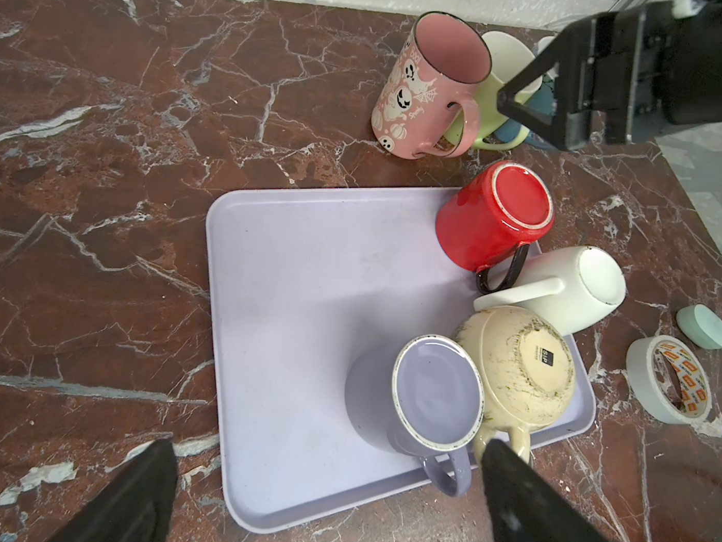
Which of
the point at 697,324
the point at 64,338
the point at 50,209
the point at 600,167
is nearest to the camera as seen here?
the point at 64,338

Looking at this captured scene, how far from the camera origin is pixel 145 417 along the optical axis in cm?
25.8

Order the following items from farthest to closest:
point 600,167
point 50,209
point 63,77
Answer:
1. point 600,167
2. point 63,77
3. point 50,209

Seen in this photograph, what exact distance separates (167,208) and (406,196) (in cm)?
25.4

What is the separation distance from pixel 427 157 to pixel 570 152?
10.08 inches

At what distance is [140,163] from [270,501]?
1.001ft

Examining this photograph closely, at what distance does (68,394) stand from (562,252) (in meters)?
0.431

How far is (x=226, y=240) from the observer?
32.0 cm

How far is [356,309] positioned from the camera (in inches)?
13.57

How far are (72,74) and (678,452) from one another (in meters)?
0.759

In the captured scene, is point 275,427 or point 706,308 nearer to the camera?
point 275,427

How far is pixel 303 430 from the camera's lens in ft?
0.959

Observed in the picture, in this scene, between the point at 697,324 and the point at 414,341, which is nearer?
the point at 414,341

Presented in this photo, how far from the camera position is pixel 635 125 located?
20.5 centimetres

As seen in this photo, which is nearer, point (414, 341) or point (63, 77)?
point (414, 341)

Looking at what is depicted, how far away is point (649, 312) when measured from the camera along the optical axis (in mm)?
493

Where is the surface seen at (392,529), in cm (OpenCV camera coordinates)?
(2.5, 20.1, 29.6)

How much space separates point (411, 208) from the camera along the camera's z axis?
0.409 meters

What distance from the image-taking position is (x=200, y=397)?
275 millimetres

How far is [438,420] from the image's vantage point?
0.812 ft

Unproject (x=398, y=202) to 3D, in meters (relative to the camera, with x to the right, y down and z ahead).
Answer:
(0.042, -0.074, 0.405)

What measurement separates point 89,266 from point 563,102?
1.213 ft

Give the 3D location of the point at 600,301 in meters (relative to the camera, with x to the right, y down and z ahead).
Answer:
(0.202, 0.024, 0.312)
